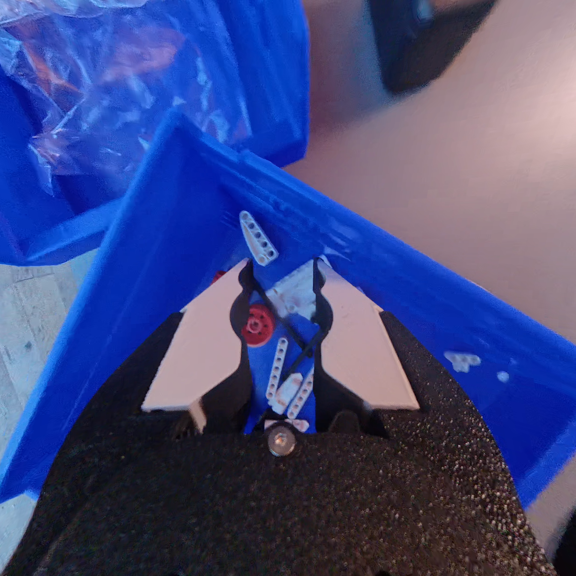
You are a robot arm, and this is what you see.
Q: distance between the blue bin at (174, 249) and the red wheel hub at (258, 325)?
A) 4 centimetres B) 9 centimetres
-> B)
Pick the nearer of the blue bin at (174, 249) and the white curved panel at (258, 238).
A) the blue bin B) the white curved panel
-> A)
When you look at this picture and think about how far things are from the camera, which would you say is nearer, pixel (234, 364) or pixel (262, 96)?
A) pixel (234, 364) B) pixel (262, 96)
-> A)
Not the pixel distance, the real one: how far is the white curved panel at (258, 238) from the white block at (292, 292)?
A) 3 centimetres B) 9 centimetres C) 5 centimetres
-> C)
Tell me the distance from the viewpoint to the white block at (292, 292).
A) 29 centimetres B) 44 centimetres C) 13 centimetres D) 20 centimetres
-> D)
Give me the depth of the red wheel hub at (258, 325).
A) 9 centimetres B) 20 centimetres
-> B)
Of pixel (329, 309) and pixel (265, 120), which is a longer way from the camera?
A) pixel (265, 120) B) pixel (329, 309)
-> A)
